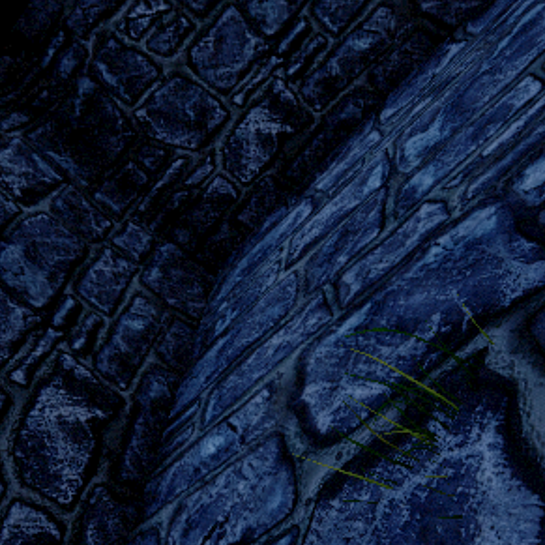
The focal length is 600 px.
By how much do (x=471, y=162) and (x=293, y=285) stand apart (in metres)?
1.62

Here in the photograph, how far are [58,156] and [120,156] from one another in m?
0.68

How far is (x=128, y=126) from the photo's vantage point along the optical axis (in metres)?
6.55

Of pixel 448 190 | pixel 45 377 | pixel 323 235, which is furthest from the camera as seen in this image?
pixel 323 235

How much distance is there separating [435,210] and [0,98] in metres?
4.77

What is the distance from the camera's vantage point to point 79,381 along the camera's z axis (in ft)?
14.2

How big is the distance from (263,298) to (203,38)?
2.91m

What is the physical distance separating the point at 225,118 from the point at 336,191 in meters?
1.80

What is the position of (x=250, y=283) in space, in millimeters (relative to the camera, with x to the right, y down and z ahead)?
(-198, 107, 5509)

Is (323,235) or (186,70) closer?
(323,235)

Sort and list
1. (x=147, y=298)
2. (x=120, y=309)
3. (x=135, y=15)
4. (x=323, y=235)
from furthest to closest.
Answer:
(x=135, y=15) → (x=147, y=298) → (x=120, y=309) → (x=323, y=235)

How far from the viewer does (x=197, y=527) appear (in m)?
3.09

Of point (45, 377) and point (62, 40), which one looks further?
point (62, 40)

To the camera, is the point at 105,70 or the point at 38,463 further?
the point at 105,70

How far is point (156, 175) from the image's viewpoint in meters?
6.75

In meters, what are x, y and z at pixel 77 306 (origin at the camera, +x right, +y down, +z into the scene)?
(-1.55, 0.27, 4.85)

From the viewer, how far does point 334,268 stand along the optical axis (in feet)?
13.3

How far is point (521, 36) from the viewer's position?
425cm

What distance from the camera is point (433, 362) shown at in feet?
7.98

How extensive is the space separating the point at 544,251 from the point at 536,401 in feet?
2.41

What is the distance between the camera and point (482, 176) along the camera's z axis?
3228 millimetres

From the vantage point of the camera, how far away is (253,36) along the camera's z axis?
6.05 metres

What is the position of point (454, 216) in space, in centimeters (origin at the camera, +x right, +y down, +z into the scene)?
(97, -30, 318)
